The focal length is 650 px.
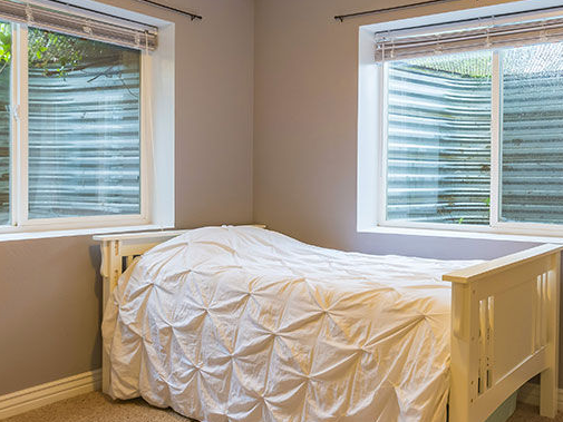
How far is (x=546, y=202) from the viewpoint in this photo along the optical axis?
123 inches

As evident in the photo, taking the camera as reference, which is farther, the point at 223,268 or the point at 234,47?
the point at 234,47

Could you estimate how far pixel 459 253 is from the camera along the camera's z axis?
123 inches

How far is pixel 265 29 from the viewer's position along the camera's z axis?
3.74m

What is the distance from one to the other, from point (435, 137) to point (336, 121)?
52 cm

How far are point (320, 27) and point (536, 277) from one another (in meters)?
1.75

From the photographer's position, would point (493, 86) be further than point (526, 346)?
Yes

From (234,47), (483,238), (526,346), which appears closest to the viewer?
(526,346)

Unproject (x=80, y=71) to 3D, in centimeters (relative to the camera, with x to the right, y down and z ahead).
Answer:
(-96, -66, 306)

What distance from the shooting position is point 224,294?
250 cm

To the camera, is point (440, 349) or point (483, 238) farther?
point (483, 238)

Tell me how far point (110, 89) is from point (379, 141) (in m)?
1.45

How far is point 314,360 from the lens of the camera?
86.7 inches

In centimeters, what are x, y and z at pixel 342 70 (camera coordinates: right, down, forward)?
(32, -74, 347)

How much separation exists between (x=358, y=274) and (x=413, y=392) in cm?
68

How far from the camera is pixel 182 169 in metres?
3.36

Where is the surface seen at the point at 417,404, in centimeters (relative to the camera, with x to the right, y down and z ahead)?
(40, 57, 192)

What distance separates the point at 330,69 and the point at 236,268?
142 cm

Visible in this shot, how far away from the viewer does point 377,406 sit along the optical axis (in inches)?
80.5

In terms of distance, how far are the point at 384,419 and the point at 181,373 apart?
926 millimetres

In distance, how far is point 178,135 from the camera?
131 inches

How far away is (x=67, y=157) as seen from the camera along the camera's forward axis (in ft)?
9.94

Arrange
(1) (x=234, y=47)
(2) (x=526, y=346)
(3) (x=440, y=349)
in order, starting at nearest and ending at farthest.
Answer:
(3) (x=440, y=349)
(2) (x=526, y=346)
(1) (x=234, y=47)
